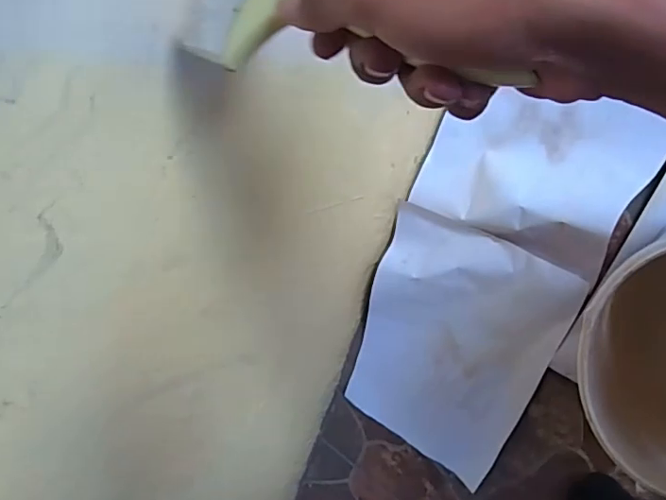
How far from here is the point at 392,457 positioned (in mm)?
711

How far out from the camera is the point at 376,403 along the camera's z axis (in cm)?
70.3

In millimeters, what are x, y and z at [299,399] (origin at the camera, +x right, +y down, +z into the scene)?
(-43, 182, 695)

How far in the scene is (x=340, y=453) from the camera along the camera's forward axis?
30.39 inches

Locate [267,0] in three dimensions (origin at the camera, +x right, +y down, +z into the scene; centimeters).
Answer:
(-3.0, -11.2, 24.0)

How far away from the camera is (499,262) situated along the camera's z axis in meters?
0.548

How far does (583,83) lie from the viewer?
0.169m

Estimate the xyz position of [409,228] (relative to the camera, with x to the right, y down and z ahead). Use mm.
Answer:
(80, -24, 611)

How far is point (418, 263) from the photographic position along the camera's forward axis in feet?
1.979

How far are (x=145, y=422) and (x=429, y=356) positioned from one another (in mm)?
323

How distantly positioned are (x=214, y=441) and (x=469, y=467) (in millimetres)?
295

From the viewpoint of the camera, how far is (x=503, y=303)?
0.555 meters

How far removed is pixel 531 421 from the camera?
0.574 meters

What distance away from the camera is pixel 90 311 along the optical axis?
0.364m
